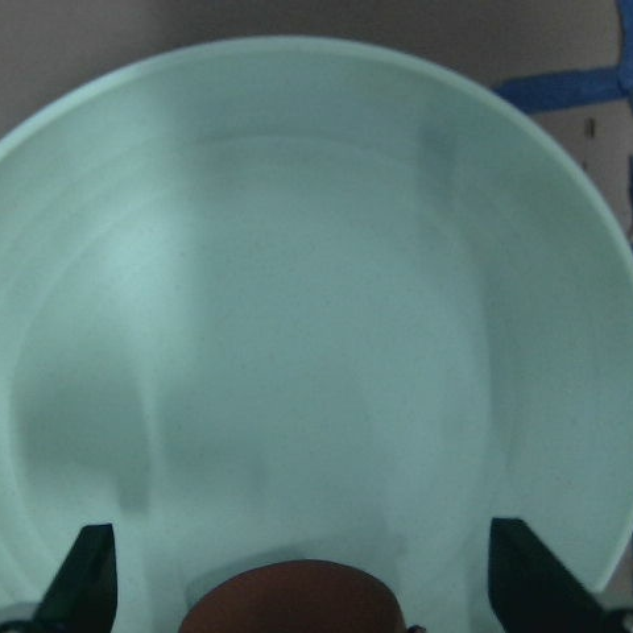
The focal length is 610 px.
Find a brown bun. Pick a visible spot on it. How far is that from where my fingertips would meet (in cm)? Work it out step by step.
Where the fingertips would meet: at (297, 538), depth ≈ 16.0 cm
Brown bun: at (292, 603), depth ≈ 16.7 cm
Forward = object depth - fingertip depth = 16.7 - 16.0 = 0.7 cm
Right of the fingertips ≈ -0.1 cm
Down from the fingertips ≈ 2.0 cm
Straight-line distance = √(forward² + right² + down²) = √(0.7² + (-0.1)² + 2.0²) = 2.1 cm
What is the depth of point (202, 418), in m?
0.170
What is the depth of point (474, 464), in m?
0.184
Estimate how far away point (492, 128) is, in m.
0.144
